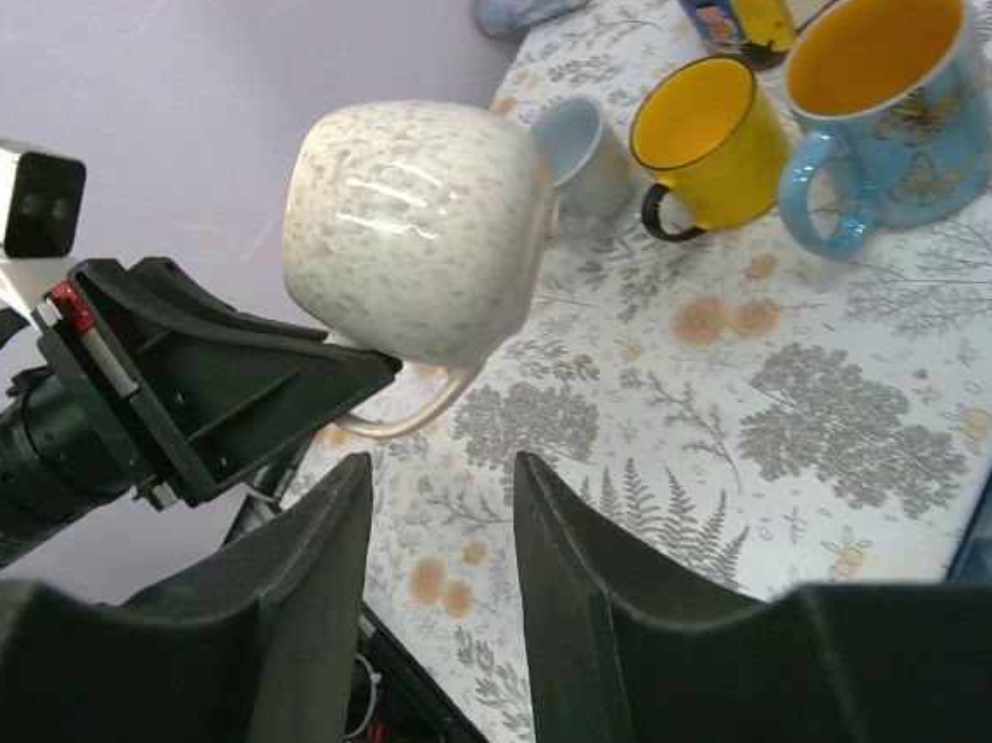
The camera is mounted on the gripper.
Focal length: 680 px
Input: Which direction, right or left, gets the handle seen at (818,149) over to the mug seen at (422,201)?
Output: left
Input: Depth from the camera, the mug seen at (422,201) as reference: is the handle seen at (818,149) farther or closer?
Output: farther
